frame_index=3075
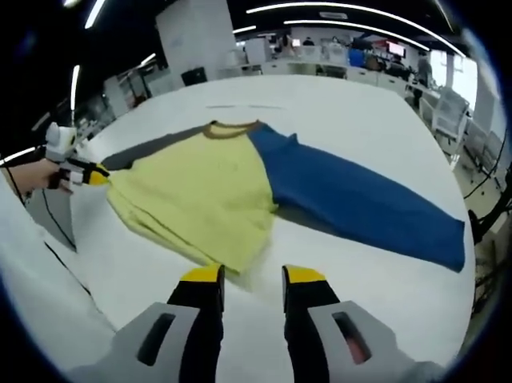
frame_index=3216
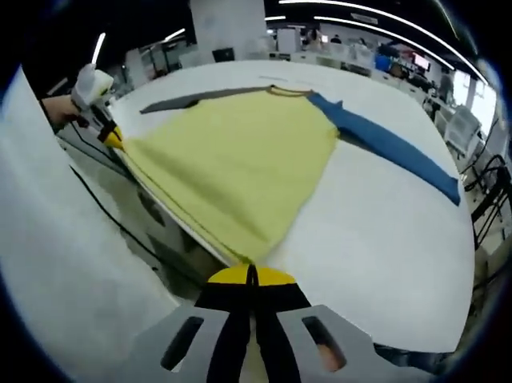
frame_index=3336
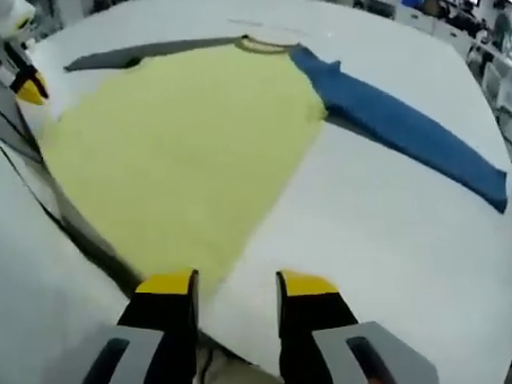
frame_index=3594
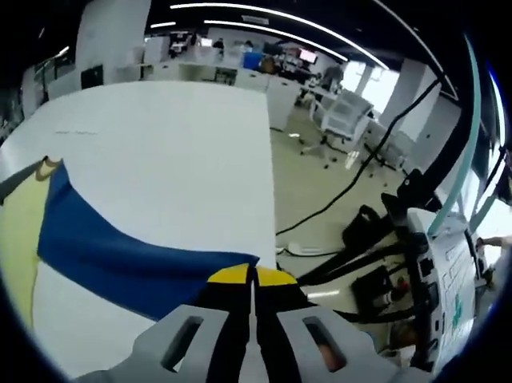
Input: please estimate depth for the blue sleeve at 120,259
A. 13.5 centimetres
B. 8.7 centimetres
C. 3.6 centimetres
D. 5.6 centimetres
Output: A
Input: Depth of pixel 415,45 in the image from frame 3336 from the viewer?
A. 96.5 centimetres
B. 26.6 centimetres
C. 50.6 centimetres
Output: C
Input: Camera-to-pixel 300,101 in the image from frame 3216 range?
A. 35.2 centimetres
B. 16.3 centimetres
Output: A
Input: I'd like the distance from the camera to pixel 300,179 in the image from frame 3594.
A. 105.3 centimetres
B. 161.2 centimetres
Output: B
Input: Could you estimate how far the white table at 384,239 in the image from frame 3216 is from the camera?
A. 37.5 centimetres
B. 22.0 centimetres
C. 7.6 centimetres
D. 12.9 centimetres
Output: D
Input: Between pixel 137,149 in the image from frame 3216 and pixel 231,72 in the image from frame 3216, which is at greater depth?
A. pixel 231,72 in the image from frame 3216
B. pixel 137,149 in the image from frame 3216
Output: A
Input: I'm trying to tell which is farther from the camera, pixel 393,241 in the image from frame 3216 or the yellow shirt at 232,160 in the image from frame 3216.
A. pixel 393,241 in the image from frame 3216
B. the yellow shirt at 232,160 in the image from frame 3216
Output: B
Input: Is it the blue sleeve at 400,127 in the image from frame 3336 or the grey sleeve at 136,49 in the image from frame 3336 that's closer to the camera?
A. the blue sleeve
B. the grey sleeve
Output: A
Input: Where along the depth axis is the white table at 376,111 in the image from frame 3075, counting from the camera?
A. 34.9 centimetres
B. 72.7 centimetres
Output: A
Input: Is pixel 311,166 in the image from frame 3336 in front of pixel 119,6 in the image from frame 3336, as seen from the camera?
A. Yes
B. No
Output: A
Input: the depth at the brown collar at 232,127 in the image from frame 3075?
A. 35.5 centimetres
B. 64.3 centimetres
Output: A
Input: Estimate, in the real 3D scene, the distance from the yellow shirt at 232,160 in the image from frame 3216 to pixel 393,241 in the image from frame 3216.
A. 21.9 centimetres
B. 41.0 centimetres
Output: A
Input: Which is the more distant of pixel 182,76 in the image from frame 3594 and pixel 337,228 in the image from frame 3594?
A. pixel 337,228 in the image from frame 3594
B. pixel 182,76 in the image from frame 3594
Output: B
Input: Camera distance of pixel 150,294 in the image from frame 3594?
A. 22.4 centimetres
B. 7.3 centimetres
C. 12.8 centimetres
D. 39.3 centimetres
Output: C
